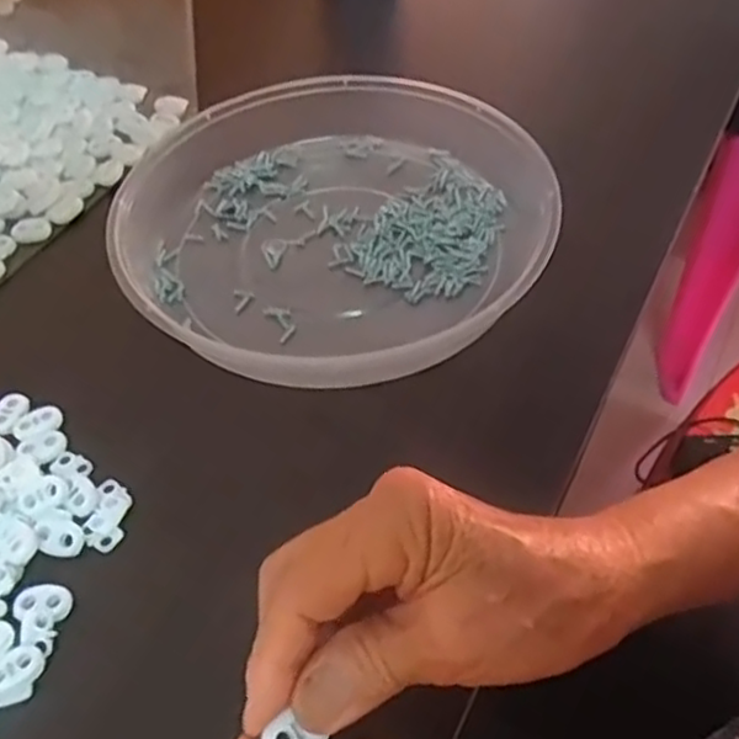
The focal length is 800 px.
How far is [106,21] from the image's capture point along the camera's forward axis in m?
0.68

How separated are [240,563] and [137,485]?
0.06m

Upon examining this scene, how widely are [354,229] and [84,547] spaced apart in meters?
0.23

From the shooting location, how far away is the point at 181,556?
1.127 feet

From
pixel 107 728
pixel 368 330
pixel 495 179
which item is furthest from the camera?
pixel 495 179

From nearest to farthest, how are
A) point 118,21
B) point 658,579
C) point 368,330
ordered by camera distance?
point 658,579 < point 368,330 < point 118,21

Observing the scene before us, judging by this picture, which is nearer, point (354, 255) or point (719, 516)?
point (719, 516)

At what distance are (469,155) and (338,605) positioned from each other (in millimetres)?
334

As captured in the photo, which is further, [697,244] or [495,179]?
[697,244]

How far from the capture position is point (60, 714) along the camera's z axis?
0.30 m

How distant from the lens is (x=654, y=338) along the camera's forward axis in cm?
127.5

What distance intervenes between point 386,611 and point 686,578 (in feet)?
0.31

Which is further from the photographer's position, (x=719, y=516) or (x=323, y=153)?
(x=323, y=153)

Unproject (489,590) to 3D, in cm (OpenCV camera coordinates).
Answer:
(3.4, 6.2, 22.3)

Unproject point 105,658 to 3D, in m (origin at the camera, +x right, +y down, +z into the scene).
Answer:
(-0.104, 0.113, 0.312)

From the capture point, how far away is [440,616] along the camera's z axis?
22.1 cm

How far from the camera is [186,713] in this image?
0.31 metres

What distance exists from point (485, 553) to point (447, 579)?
0.043 feet

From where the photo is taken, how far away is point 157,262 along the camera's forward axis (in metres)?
0.45

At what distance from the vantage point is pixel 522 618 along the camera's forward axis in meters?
0.22

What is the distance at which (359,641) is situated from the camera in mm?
241

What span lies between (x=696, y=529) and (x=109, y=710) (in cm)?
22.3

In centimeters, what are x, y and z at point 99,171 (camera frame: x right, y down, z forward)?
(-17.2, -12.6, 50.9)
